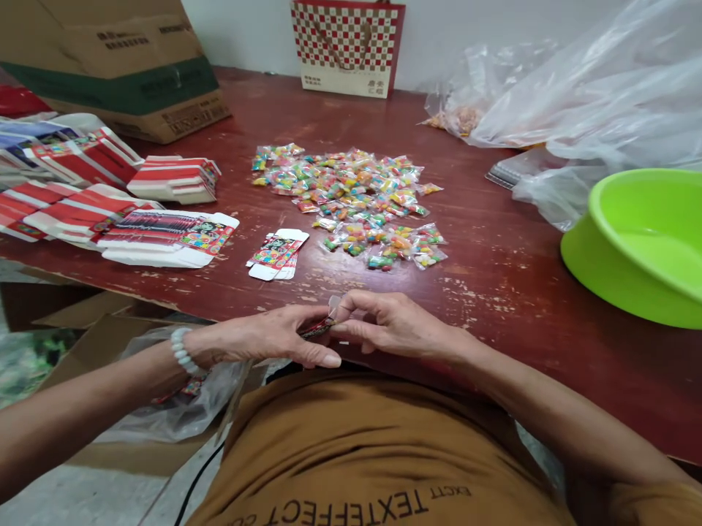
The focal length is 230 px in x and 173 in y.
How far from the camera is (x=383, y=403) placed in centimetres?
24.3

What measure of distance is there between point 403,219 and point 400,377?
1.156 ft

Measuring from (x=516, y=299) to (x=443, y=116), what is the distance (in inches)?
28.84

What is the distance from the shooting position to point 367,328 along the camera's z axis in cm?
23.1

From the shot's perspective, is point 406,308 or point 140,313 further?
point 140,313

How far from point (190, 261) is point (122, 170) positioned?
0.984 ft

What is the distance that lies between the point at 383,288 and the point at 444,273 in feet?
0.363

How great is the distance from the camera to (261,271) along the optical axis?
1.258ft

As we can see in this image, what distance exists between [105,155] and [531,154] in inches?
35.72

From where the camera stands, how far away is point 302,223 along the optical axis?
17.84 inches

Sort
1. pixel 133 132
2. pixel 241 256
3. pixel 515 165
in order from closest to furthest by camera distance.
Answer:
pixel 241 256, pixel 515 165, pixel 133 132

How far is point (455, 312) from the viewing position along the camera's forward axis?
346 mm

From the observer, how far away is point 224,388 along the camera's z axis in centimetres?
65.7

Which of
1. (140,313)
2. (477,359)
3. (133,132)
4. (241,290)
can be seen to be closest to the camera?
(477,359)

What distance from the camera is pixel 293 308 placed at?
0.811ft

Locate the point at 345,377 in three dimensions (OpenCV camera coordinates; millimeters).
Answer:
(-7, 197, 304)

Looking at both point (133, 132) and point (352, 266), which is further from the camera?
point (133, 132)

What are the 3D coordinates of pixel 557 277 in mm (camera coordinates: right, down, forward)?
(356, 32, 385)

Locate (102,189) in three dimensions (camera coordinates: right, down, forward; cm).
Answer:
(-43.8, -17.3, 42.4)

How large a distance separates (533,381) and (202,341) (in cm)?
28.8

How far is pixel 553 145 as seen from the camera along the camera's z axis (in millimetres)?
439

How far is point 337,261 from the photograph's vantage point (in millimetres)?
401
